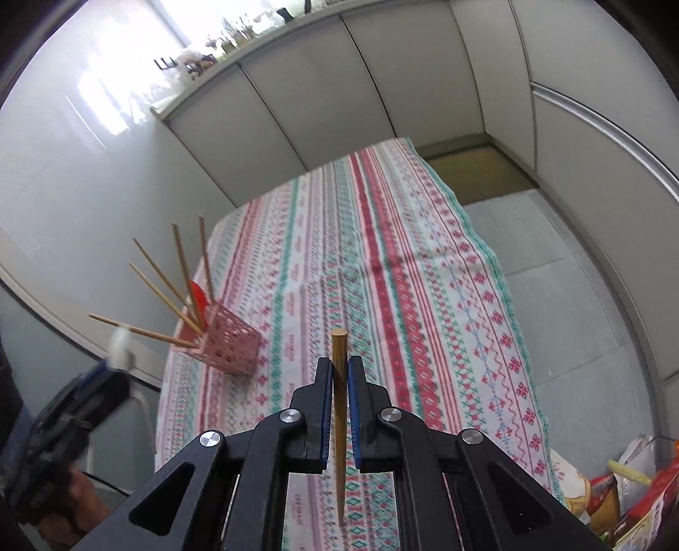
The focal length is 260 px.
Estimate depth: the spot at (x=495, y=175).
80.0 cm
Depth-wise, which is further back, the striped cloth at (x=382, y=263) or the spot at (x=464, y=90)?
the spot at (x=464, y=90)
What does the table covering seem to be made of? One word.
Fabric
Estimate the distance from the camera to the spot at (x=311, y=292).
38.7 cm
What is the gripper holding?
It is holding a thin wooden stick upright between its two jaws.
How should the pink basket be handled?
Keep it upright so nothing spills.
